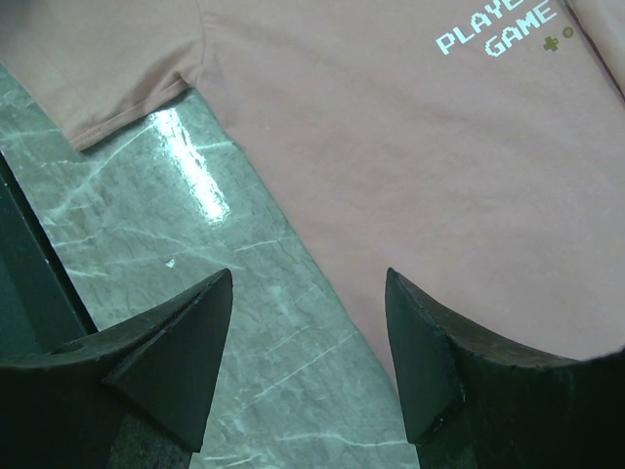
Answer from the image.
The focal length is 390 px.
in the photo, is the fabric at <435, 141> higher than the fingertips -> Yes.
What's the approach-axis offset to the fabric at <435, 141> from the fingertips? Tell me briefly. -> Still 14 cm.
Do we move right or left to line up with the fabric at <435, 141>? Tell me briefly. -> Hmm, right.
